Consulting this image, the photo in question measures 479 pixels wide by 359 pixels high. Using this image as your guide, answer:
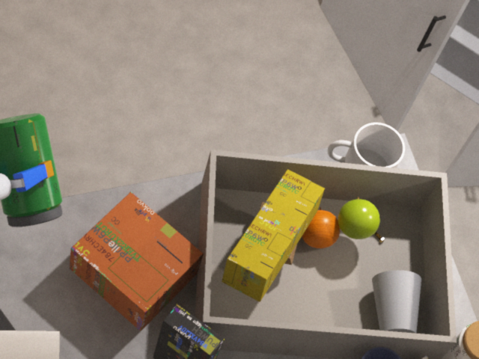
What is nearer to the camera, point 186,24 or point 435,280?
point 435,280

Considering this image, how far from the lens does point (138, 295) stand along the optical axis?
6.140 feet

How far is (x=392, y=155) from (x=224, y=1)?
138.6 centimetres

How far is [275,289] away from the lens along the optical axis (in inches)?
78.82

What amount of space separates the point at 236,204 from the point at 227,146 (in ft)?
3.68

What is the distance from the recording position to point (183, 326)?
1772 mm

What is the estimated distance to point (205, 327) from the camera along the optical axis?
1.78m

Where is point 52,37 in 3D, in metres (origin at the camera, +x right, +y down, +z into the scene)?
(-0.506, -0.383, 3.245)

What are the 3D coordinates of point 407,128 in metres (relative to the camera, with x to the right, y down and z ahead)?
(0.459, -0.140, 3.288)

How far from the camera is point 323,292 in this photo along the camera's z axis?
6.606 feet

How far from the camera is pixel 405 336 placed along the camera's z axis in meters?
1.87

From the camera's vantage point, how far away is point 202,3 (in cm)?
337.2

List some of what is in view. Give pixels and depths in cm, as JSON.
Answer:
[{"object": "box", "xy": [186, 338], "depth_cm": 176.5}]

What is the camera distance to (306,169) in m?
2.00

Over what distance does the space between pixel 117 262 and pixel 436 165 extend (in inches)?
60.85

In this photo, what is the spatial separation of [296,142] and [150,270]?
1.37 meters

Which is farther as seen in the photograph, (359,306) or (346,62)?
(346,62)

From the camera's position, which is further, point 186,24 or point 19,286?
point 186,24
